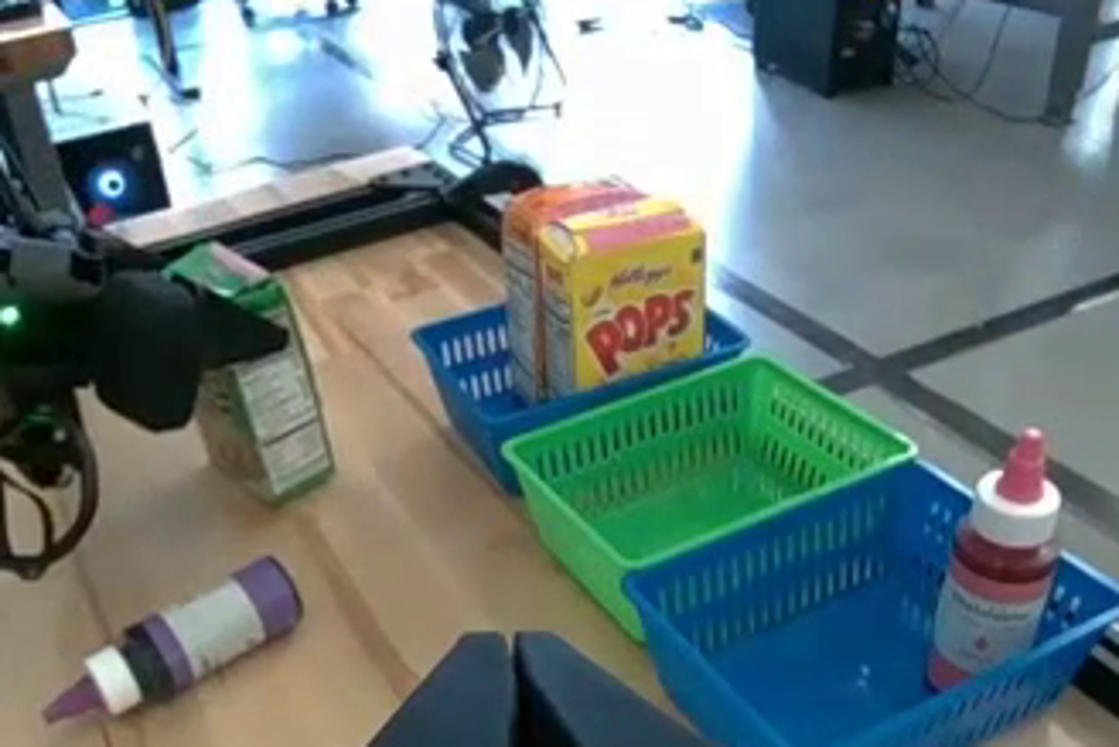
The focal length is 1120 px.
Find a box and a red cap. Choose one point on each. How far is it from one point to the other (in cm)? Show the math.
Box: at (615, 254), depth: about 52.2 cm
Red cap: at (1025, 462), depth: about 37.5 cm
Difference in the image plane: about 15.4 cm
Depth difference = 52.2 - 37.5 = 14.7 cm
Straight-line distance = sqrt(difference in the image plane^2 + depth difference^2) = sqrt(15.4^2 + 14.7^2) = 21.3 cm
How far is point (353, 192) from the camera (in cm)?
89.6
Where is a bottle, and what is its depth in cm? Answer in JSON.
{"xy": [1001, 571], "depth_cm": 39.1}
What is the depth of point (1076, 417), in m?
1.965
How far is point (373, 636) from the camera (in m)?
0.508
